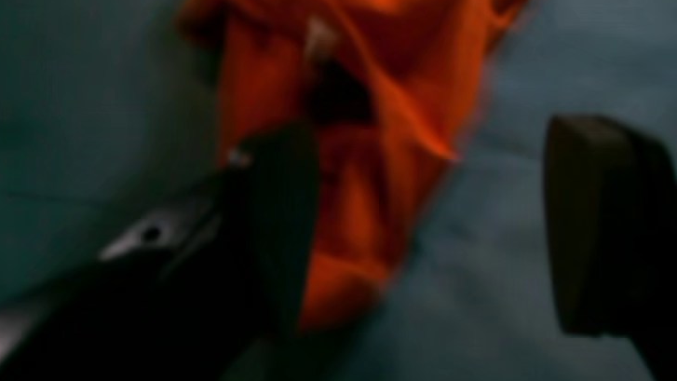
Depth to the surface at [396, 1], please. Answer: 218mm
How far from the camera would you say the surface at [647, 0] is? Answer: 238mm
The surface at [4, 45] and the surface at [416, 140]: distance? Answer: 338mm
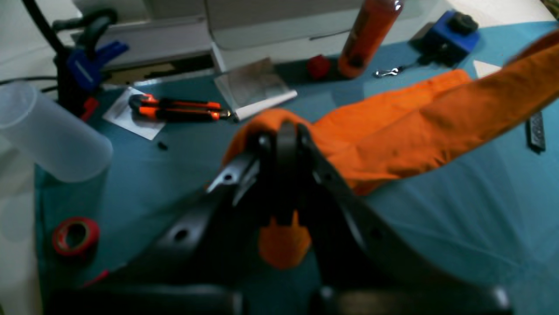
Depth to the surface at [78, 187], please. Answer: 338mm
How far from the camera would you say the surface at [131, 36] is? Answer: 423mm
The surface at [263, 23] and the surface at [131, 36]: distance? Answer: 253mm
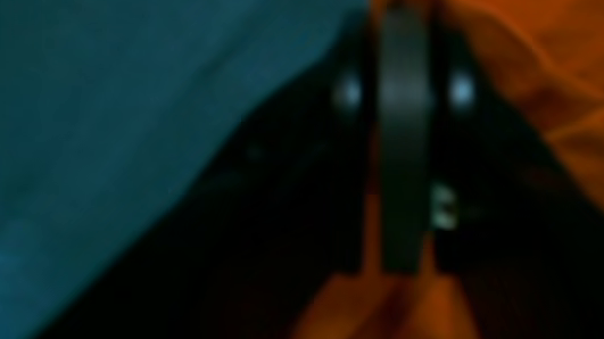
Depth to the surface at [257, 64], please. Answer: 168mm
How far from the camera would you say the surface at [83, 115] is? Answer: 220mm
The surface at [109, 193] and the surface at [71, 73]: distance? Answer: 43mm
